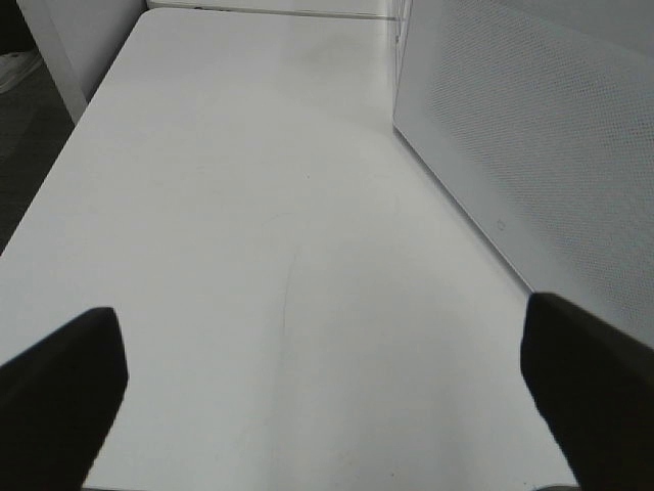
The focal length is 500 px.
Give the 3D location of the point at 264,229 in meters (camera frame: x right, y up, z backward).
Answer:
(-0.056, -0.006, -0.465)

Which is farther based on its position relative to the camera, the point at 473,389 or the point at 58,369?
the point at 473,389

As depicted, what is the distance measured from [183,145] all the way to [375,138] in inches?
8.08

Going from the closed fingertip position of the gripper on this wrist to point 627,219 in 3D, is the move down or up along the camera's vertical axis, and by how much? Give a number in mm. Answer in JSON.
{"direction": "up", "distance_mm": 34}

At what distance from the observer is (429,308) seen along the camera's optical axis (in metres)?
0.415

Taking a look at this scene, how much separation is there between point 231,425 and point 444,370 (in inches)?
6.30

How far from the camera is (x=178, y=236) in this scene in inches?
18.04

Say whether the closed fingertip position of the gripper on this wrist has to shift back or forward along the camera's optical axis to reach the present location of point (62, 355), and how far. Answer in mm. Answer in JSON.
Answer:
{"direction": "back", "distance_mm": 25}

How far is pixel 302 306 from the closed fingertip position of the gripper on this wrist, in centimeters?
29.7

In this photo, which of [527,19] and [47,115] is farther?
[47,115]

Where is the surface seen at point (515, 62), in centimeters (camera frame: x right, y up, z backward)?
(13.3, 11.2, -35.5)

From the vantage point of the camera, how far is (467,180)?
45.9cm

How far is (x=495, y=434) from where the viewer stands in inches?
13.91

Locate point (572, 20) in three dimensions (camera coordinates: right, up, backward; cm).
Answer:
(14.7, 12.0, -30.2)

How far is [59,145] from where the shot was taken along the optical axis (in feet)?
5.364

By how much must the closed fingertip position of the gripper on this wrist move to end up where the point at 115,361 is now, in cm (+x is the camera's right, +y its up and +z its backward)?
(-4.8, 0.0, 0.4)

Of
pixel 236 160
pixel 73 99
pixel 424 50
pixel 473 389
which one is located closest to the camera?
pixel 473 389

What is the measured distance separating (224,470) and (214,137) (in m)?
0.333

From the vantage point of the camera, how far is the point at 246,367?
0.380 meters

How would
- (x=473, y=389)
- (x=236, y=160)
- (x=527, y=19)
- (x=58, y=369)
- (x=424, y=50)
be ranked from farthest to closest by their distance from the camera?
(x=236, y=160) → (x=424, y=50) → (x=473, y=389) → (x=527, y=19) → (x=58, y=369)

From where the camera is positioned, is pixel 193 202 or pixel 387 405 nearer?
pixel 387 405

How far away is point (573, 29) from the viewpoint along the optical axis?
303 millimetres

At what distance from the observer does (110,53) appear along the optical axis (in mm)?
650

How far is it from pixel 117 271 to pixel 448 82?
0.326m

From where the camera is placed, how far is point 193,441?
347 millimetres

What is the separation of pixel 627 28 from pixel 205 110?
16.66 inches

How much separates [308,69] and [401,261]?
30.3 centimetres
